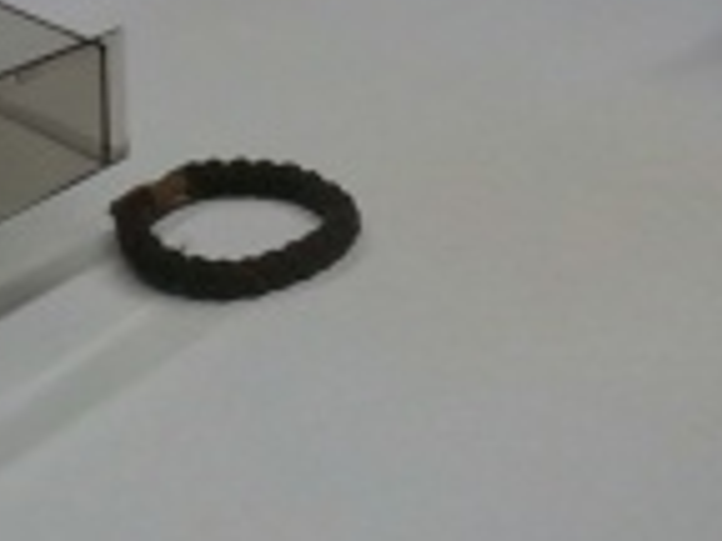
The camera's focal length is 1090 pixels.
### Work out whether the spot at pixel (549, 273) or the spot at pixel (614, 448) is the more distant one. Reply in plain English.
The spot at pixel (549, 273) is further away.

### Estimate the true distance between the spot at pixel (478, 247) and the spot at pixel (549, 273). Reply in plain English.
Just about 2.0 cm.

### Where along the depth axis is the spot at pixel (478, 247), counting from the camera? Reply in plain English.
28.6 cm, roughly.

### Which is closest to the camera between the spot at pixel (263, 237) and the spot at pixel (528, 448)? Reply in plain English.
Closer: the spot at pixel (528, 448)

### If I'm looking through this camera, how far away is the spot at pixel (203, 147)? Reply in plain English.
It's roughly 32.8 cm from the lens.

